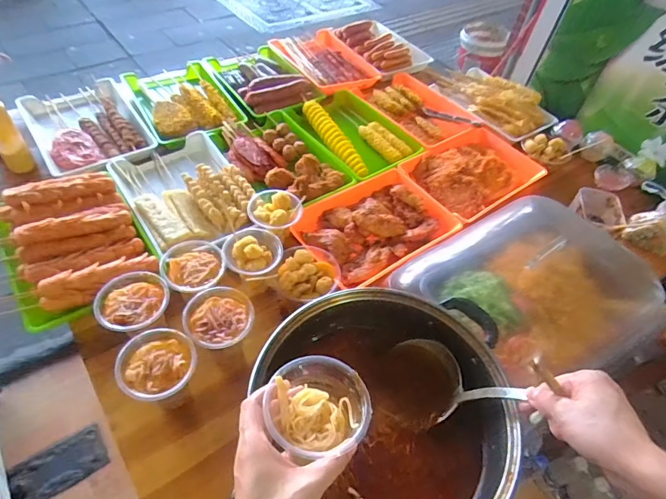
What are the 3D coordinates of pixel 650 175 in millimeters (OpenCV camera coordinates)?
(785, -183, 1043)

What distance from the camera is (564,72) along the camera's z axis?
3.897 feet

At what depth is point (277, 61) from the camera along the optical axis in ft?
4.022

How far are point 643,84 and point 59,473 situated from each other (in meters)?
1.943

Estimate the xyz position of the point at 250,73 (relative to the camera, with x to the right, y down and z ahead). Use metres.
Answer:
(-0.227, -0.488, 1.167)

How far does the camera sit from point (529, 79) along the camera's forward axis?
4.194 ft

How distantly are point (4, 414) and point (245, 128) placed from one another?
1153mm

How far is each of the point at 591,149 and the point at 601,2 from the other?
360 millimetres

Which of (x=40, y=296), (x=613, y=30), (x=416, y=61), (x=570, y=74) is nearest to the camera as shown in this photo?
(x=40, y=296)

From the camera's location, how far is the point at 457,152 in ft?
3.220

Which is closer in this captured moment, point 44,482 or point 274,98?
point 274,98

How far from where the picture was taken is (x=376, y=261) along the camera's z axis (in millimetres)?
786

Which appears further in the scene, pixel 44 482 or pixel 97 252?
pixel 44 482

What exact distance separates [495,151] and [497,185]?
0.436 ft

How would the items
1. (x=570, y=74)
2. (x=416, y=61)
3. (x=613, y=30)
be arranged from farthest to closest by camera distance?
(x=416, y=61) > (x=570, y=74) > (x=613, y=30)

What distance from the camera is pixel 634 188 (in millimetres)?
1066

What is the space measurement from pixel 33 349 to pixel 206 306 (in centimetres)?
141.1

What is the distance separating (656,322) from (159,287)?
2.654 ft

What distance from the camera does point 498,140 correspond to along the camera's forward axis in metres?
1.075

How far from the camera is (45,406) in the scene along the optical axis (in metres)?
1.391

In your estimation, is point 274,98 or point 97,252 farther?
point 274,98

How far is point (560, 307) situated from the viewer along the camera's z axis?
2.329ft

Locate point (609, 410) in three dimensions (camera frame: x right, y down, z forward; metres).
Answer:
(0.221, 0.129, 0.336)
